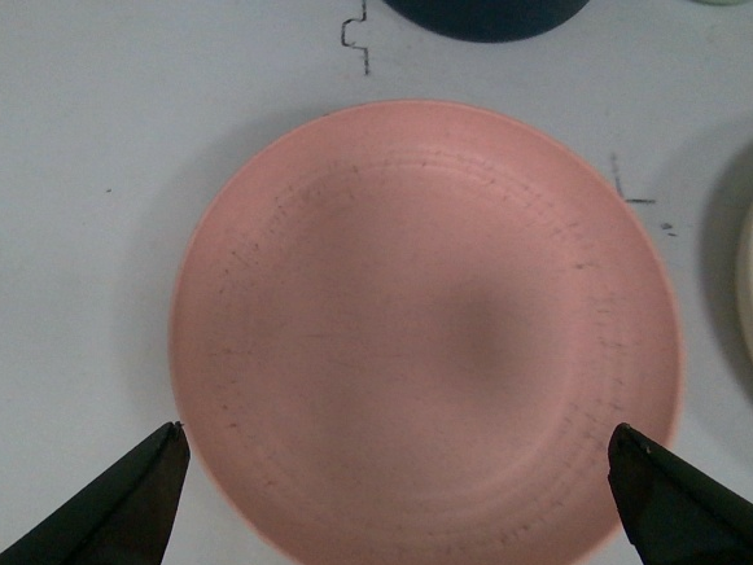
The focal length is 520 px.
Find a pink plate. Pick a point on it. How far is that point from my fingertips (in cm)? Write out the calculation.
Where the fingertips would meet: pixel (385, 427), depth ≈ 10.2 cm
Pink plate: pixel (423, 320), depth ≈ 25.0 cm
Ahead = object depth - fingertip depth = 25.0 - 10.2 = 14.8 cm
Right of the fingertips ≈ 3.1 cm
Down from the fingertips ≈ -2.0 cm
Total distance = sqrt(ahead^2 + right^2 + down^2) = sqrt(14.8^2 + 3.1^2 + (-2.0)^2) = 15.3 cm
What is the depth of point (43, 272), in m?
0.250
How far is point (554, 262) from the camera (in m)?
0.262
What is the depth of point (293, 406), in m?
0.237
